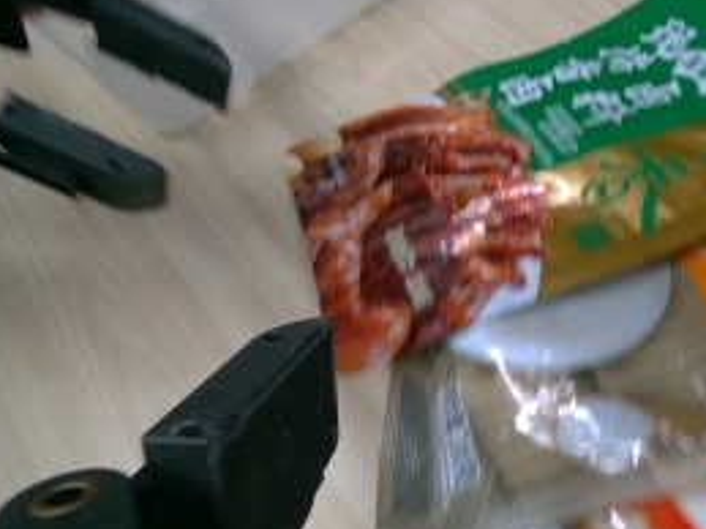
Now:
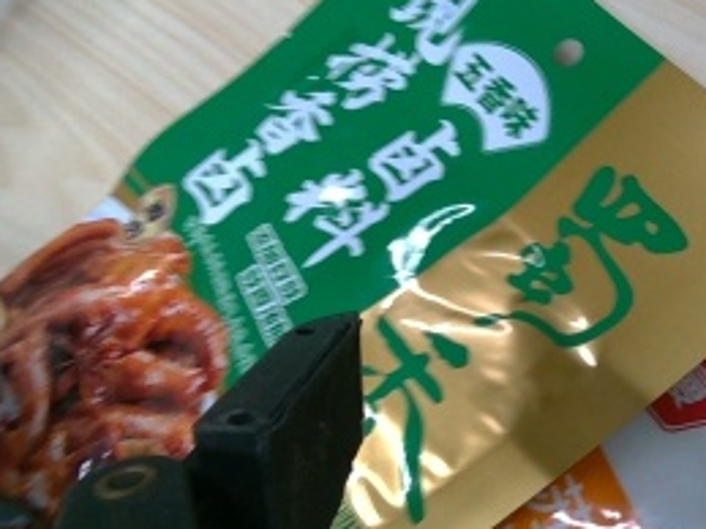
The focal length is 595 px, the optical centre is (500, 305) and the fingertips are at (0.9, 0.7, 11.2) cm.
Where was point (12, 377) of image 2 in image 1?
[347, 167]
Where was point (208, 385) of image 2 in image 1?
[511, 166]
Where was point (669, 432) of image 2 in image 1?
out of view
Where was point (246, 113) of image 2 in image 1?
[540, 63]
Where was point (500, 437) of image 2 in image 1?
[702, 202]
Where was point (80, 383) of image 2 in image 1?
[412, 161]
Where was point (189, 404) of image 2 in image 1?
[501, 171]
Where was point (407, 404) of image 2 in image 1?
[648, 185]
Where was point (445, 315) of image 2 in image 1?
[674, 151]
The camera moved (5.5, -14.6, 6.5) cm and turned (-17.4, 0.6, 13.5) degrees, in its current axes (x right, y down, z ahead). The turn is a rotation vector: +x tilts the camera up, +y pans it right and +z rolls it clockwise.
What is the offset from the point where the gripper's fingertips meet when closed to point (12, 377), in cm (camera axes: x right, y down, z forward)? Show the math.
Match in image 1: (347, 167)
Lens distortion: small
Without the rotation = (347, 167) rotated by (17.4, -0.6, -13.5) degrees = (267, 4)
Shift in y = 4 - 377 = -373 px
Pixels from centre = 4 - 305 = -301 px
Depth = (focal length * move down - pixels from centre * move ahead) / shift = (595 * (-14.6) - (-301) * 6.5) / (-373) = (-8687 - (-1956.5)) / (-373) = -6730.5 / (-373) = 18.0 cm
Right of the camera: about -15.0 cm
Down from the camera: about 2.2 cm
From the fingertips = (right, down, depth) - fingertips = (-15.0, 2.2, 18.0) - (0.9, 0.7, 11.2) = (-15.9, 1.5, 6.8) cm
Between the fingers? no
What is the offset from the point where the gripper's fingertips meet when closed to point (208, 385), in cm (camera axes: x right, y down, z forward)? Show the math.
Match in image 1: (511, 166)
Lens distortion: small
Without the rotation = (511, 166) rotated by (17.4, -0.6, -13.5) degrees = (446, -42)
Shift in y = -42 - 385 = -427 px
Pixels from centre = -42 - 305 = -347 px
Depth = (focal length * move down - pixels from centre * move ahead) / shift = (595 * (-14.6) - (-347) * 6.5) / (-427) = (-8687 - (-2255.5)) / (-427) = -6431.5 / (-427) = 15.1 cm
Right of the camera = (x - centre x) * depth / focal length = (208 - 500) * 15.1 / 595 = -7.4 cm
Down from the camera = (y - centre y) * depth / focal length = (385 - 305) * 15.1 / 595 = 2.0 cm
From the fingertips = (right, down, depth) - fingertips = (-7.4, 2.0, 15.1) - (0.9, 0.7, 11.2) = (-8.3, 1.3, 3.9) cm
Between the fingers? no
